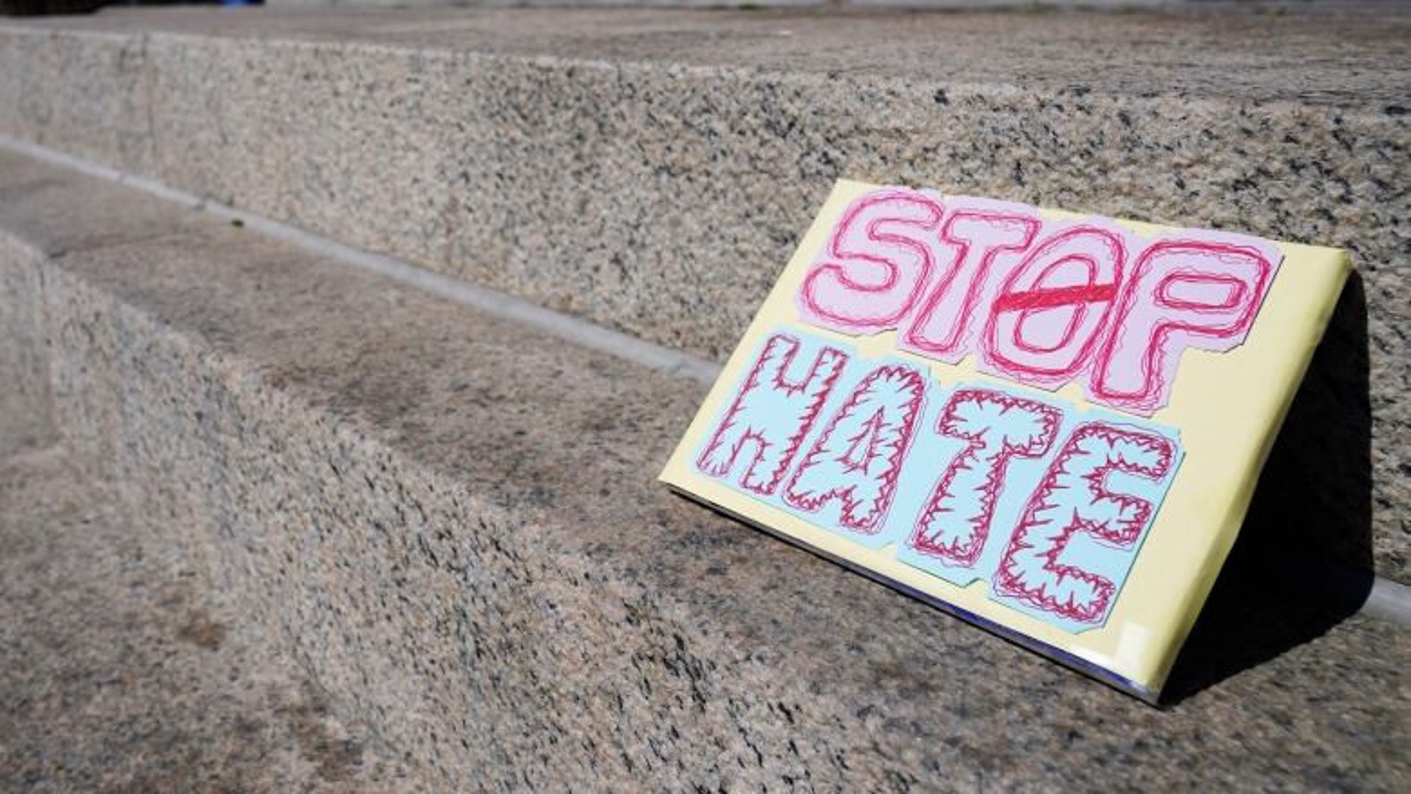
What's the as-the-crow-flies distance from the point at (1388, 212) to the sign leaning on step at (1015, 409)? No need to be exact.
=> 0.3 meters
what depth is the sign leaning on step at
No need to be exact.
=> 1.2 meters
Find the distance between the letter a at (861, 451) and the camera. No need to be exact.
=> 1.3 meters
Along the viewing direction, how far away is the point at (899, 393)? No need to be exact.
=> 1.3 meters
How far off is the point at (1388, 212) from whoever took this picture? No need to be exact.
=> 1.1 meters
